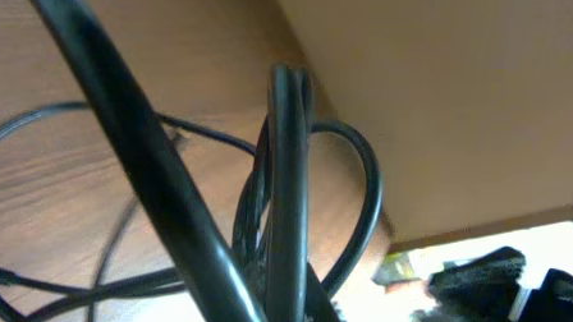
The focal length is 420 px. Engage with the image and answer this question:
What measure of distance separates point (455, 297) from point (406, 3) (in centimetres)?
63.9

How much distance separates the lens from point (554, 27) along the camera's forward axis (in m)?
0.661

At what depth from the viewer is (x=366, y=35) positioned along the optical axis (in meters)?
0.834

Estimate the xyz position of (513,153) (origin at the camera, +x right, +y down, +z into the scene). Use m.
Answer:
(0.421, -0.013, 0.766)

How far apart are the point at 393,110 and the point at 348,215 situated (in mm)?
240

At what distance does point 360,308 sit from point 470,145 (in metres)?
0.375

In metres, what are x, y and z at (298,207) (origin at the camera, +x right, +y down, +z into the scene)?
(0.002, 0.009, 0.078)

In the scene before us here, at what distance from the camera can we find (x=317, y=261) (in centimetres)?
67.7

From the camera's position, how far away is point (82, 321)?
0.369 meters

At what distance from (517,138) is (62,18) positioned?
82.8 cm

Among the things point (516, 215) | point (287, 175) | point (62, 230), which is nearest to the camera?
point (287, 175)

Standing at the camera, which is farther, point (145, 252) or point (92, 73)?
point (145, 252)

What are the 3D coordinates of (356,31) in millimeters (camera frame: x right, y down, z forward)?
(143, -268, 843)

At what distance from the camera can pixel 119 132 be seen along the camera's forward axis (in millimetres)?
57

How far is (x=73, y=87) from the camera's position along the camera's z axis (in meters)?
0.436

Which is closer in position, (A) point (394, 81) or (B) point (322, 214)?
(B) point (322, 214)

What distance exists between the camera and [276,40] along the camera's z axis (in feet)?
2.722

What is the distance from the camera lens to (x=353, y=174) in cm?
88.7

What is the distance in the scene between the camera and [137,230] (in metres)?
0.440

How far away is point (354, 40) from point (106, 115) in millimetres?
847

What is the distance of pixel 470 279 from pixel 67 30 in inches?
11.29

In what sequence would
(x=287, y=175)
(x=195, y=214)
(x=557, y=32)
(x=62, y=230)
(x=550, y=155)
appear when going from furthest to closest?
1. (x=550, y=155)
2. (x=557, y=32)
3. (x=62, y=230)
4. (x=287, y=175)
5. (x=195, y=214)

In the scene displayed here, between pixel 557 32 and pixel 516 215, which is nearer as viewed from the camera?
pixel 557 32
